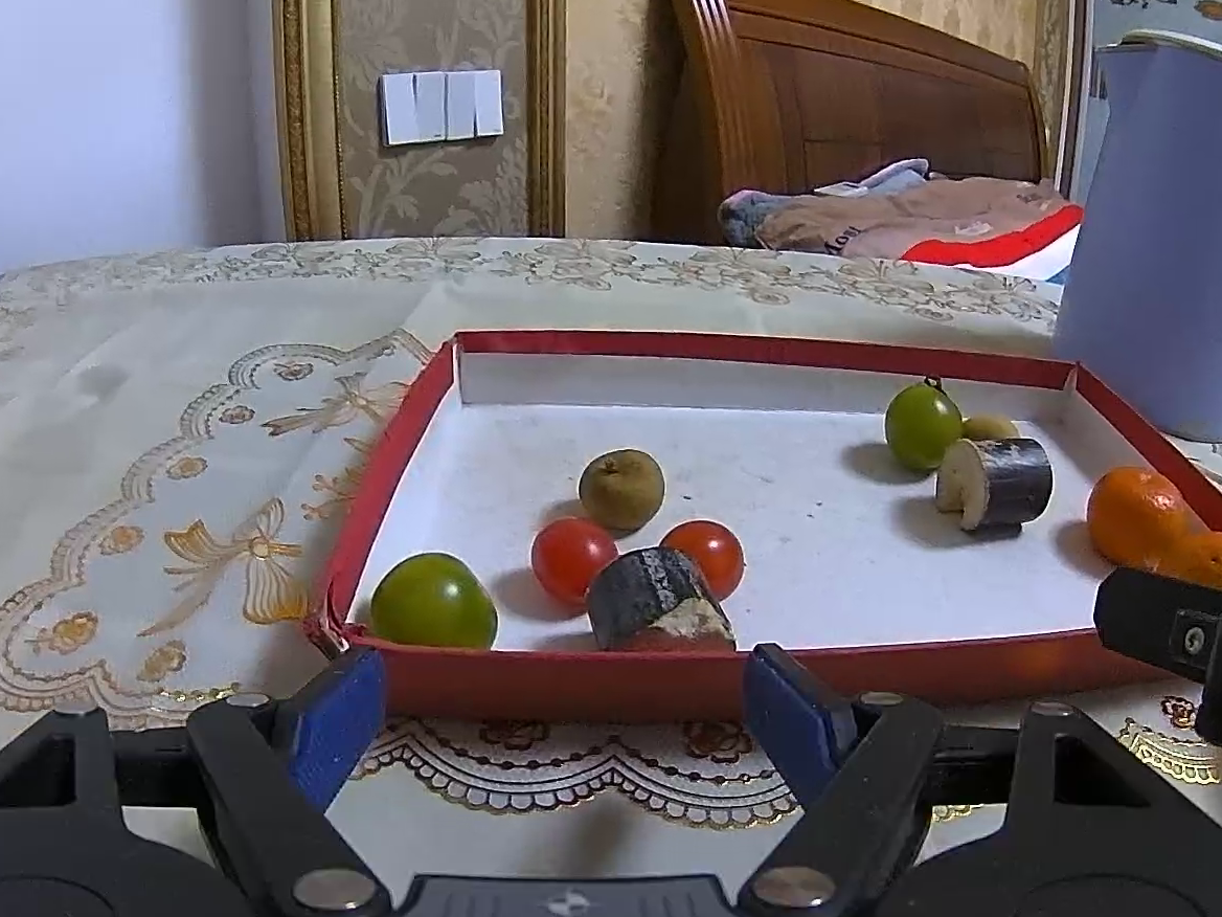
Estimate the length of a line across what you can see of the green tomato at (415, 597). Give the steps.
Physical size ≈ 3.2 cm
Edge pixels: (372, 595), (493, 603)
Apparent size = √((493 - 372)² + (603 - 595)²) = 121 px
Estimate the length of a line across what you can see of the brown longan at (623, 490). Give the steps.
Physical size ≈ 2.8 cm
Edge pixels: (593, 460), (652, 519)
Apparent size = √((652 - 593)² + (519 - 460)²) = 83 px
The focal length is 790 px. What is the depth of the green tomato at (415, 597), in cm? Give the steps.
Depth = focal length × physical size / apparent size = 790 × 3.2 / 121 = 20.9 cm
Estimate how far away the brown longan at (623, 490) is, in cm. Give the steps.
Depth = focal length × physical size / apparent size = 790 × 2.8 / 83 = 26.7 cm
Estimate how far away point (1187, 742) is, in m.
0.175
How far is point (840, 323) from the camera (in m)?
0.478
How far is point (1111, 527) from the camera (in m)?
0.247
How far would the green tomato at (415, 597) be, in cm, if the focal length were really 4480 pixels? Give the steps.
Depth = focal length × physical size / apparent size = 4480 × 3.2 / 121 = 118.5 cm
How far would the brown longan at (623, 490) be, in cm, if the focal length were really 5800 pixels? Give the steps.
Depth = focal length × physical size / apparent size = 5800 × 2.8 / 83 = 195.7 cm
